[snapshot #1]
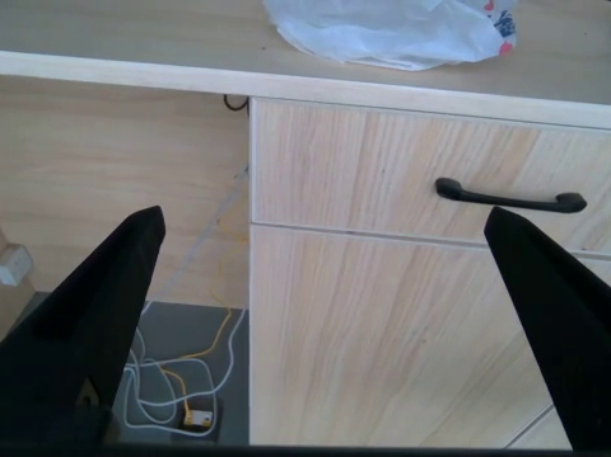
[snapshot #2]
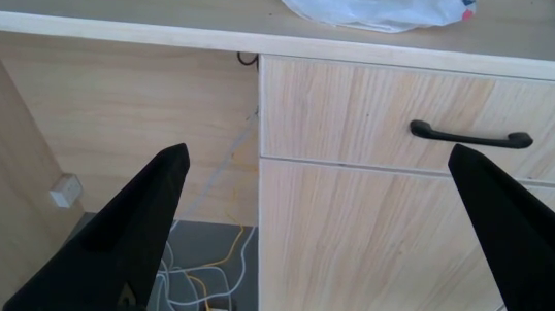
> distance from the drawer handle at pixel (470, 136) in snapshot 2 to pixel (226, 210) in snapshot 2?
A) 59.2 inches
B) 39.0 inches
B)
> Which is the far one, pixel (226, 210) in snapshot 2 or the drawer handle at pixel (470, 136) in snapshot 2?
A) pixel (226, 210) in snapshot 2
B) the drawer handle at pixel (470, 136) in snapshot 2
A)
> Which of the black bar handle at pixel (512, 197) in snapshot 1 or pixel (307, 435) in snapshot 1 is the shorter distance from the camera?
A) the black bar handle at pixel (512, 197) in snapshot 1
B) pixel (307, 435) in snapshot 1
A)
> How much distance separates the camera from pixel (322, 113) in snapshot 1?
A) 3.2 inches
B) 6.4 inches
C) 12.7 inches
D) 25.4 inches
C)
